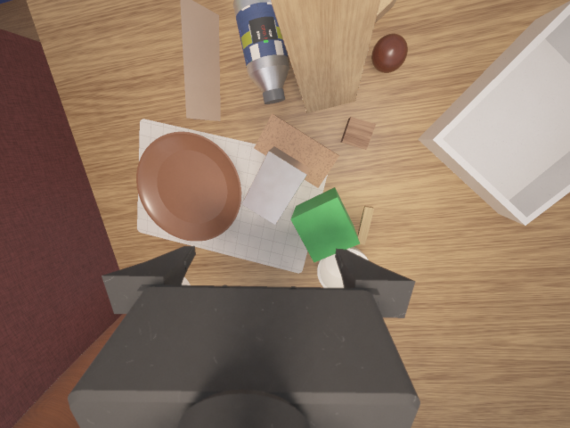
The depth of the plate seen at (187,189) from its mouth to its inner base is 13mm.
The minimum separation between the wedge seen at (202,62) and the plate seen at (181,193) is 22mm.
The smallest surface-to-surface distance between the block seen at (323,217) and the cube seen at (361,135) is 67mm.
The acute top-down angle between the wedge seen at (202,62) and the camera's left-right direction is 87 degrees.
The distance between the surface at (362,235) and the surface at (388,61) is 245mm.
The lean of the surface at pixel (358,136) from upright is 90 degrees.
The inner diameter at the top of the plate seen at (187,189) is 179mm.
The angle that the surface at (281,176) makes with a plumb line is 77 degrees.
